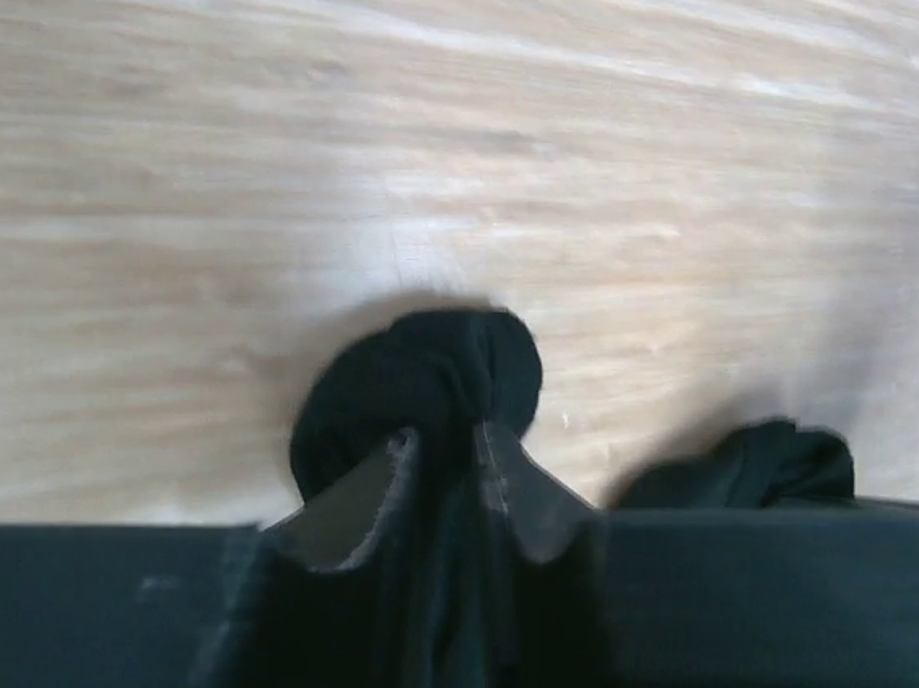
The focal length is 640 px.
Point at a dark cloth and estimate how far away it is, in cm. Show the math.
Position in the image: (451, 370)
Edges: (298, 419), (540, 370)
Apparent span = √((540 − 298)² + (419 − 370)²) = 247 px
Physical span ≈ 6.3 cm
Distance = focal length × physical span ÷ apparent span = 640 × 6.3 ÷ 247 = 16.3 cm
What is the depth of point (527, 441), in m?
0.182
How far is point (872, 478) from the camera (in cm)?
27.8
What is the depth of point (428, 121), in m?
0.146
